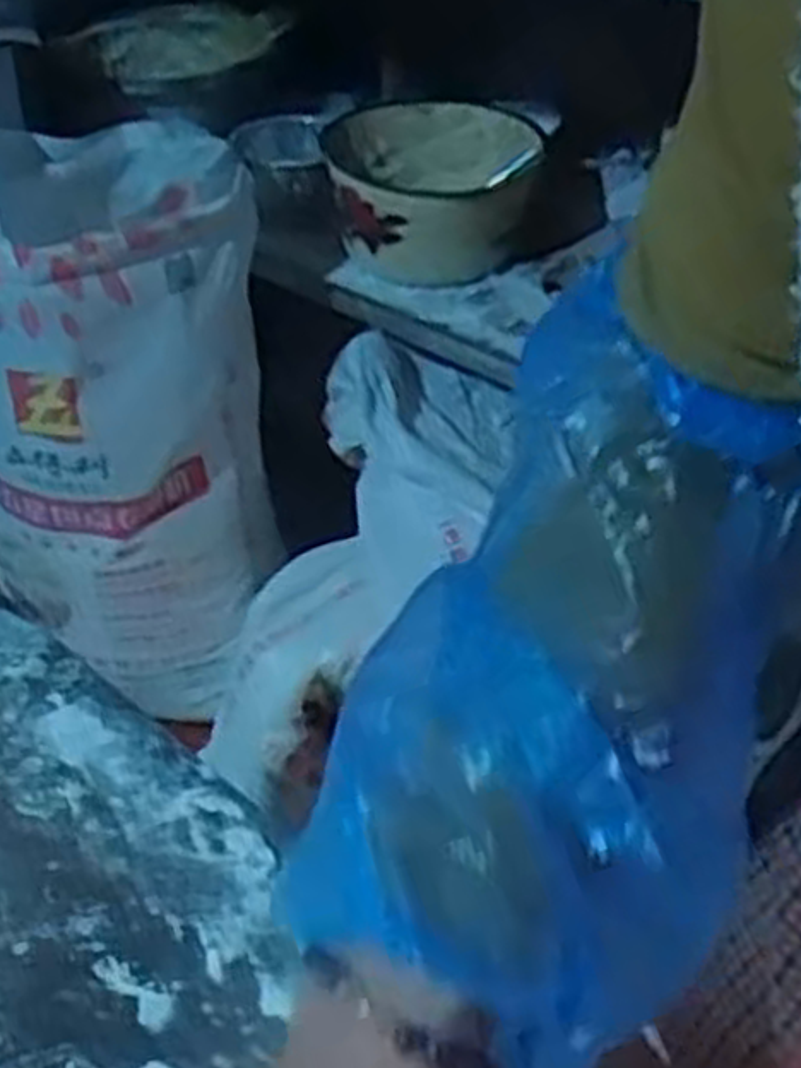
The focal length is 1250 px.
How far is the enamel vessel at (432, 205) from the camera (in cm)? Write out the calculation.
Edges: (319, 146), (546, 146)
Actual span ≈ 23.7 cm
Apparent span = 546 - 319 = 227 px
Depth = focal length * actual span / apparent span = 1250 * 23.7 / 227 = 130.5 cm
